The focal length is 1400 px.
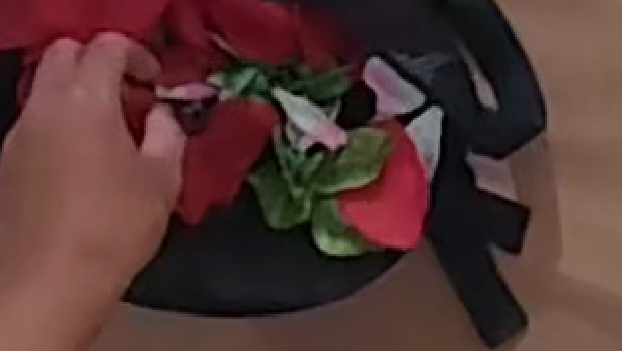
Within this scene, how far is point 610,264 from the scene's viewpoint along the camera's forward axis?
28.86 inches

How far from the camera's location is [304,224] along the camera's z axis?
68.3 cm

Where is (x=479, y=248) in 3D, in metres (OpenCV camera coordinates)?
(0.085, 0.037, 0.719)

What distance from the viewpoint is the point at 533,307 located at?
28.60 inches

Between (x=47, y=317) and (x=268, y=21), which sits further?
(x=268, y=21)

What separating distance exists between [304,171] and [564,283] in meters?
0.153

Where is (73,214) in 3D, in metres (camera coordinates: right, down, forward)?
(-0.096, 0.016, 0.563)

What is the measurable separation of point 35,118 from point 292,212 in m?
0.146

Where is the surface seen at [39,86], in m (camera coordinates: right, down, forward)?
(-0.120, -0.039, 0.612)

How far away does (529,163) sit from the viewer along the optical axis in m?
0.725

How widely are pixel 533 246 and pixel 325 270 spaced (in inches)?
4.77

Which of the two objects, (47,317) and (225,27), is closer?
(47,317)

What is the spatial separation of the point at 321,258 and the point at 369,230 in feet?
0.092

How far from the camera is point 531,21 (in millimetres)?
721

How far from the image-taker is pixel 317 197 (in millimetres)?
676

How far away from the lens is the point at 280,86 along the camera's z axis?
2.237 feet

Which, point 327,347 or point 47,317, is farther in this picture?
point 327,347

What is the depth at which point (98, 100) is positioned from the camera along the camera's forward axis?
59.6cm

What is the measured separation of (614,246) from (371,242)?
0.145 metres

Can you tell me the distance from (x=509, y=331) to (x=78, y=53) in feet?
0.866

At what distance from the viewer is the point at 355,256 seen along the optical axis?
2.212 feet
